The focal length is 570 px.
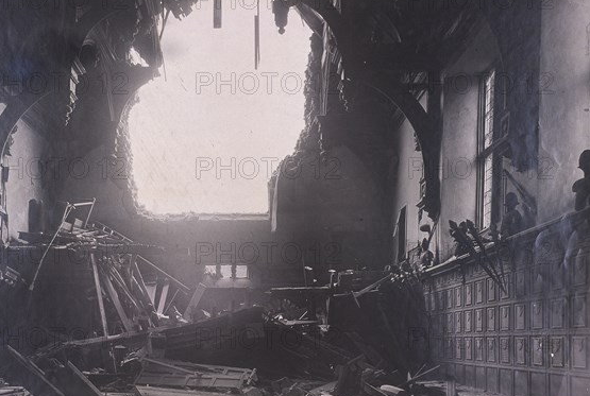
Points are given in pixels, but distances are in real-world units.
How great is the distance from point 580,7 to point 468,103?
154 cm

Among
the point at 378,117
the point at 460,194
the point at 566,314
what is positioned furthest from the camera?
the point at 378,117

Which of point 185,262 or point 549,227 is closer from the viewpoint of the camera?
point 549,227

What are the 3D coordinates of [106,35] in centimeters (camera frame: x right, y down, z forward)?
(-212, -183, 647)

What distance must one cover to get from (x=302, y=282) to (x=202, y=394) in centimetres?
155

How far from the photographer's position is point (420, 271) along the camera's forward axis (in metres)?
6.05

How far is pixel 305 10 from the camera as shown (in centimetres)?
655

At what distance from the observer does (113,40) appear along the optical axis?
6482 millimetres

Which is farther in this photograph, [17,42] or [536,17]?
[17,42]

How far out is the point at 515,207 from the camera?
4809mm

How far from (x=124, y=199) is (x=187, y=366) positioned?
1.93 metres

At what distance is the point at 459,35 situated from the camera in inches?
229

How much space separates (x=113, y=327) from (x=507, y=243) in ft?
13.3

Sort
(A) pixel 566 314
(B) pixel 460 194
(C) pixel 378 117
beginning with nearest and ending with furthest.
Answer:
(A) pixel 566 314 < (B) pixel 460 194 < (C) pixel 378 117

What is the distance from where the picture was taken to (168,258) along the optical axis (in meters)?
6.02

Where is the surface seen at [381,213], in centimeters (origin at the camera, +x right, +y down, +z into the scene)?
(92, 17, 614)

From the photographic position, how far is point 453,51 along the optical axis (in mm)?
5927

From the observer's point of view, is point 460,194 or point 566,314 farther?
point 460,194

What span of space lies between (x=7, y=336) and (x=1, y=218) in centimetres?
116

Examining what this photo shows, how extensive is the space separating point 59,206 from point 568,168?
15.4 ft

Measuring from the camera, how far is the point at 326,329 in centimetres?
605

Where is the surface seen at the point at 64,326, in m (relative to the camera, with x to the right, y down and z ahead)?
(-2.30, 1.29, 5.74)

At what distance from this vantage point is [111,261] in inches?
236
